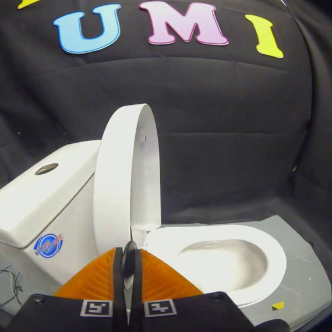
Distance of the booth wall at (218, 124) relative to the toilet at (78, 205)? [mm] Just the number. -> 735
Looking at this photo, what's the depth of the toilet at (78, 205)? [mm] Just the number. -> 283
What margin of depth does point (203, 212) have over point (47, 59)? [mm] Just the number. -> 465
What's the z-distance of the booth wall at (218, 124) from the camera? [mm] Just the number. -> 837
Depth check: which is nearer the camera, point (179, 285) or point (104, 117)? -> point (179, 285)
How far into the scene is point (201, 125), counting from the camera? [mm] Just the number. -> 836
